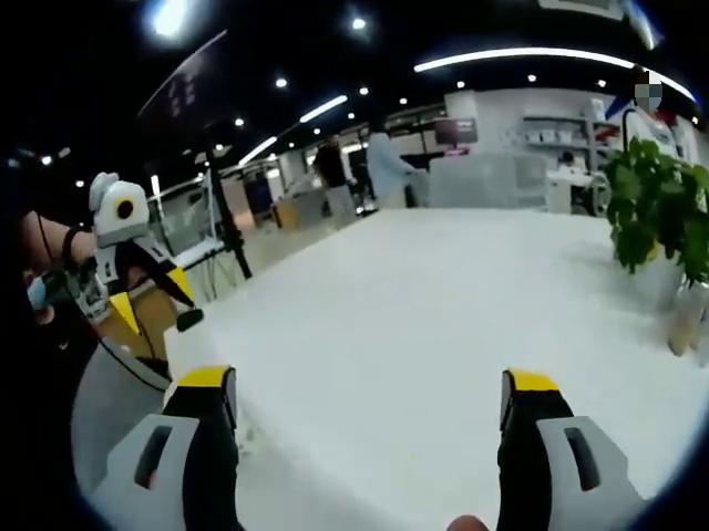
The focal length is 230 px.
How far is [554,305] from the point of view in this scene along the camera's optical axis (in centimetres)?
29.9

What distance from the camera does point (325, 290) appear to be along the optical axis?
0.542 m

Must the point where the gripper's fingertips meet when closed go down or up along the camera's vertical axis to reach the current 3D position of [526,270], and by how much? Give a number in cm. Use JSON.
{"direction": "up", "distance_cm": 5.2}

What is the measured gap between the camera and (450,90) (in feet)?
12.307

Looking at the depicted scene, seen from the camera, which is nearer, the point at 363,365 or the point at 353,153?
the point at 363,365

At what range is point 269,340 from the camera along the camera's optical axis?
0.398m

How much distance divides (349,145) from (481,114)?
344.8 centimetres

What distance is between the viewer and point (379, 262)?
624 millimetres

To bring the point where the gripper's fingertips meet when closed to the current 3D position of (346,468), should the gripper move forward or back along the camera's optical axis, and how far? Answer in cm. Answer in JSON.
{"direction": "forward", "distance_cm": 4.2}

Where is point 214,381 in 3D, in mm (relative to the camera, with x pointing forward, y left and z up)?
(74, 62, -46)

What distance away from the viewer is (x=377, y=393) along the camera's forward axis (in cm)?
25.7

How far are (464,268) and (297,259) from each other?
553mm

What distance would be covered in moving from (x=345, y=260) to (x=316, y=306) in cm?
24.2

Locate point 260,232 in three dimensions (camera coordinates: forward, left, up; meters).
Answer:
(5.494, 2.629, 0.915)

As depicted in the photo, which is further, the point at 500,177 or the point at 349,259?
the point at 500,177

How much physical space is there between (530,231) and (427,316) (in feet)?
1.681

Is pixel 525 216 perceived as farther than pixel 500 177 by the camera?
No

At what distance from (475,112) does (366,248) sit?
493.4cm

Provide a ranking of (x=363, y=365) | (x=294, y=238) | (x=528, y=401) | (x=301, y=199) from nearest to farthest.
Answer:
(x=528, y=401) < (x=363, y=365) < (x=294, y=238) < (x=301, y=199)

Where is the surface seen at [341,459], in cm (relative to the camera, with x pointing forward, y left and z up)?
(17.9, 2.3, -19.4)

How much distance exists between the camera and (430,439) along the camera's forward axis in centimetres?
18.3

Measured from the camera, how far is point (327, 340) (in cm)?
37.1

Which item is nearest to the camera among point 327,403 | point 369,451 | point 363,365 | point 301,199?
point 369,451

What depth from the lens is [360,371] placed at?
297 mm

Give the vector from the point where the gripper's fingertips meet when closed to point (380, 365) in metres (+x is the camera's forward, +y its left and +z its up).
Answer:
(0.171, -0.010, -0.076)

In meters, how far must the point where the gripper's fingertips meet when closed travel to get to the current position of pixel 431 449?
0.141

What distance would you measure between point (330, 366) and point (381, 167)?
2293mm
